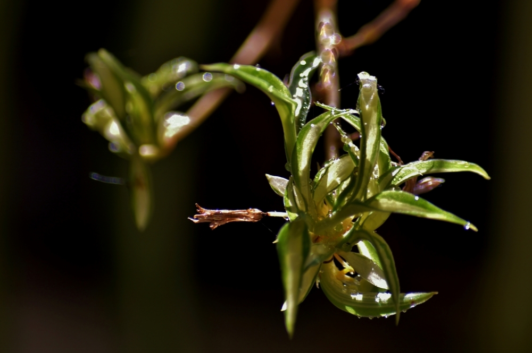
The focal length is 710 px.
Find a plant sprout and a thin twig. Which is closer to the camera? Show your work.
Plant sprout: pixel (341, 199), depth ≈ 17.5 cm
Thin twig: pixel (231, 216), depth ≈ 19.6 cm
Compare the depths: 17.5 < 19.6
Answer: plant sprout
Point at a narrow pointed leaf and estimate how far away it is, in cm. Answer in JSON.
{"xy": [367, 131], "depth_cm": 16.5}
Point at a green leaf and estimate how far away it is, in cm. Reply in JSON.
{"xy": [393, 206], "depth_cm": 15.9}
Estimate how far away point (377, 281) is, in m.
0.177
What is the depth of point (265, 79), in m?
0.171
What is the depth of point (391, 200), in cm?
16.0
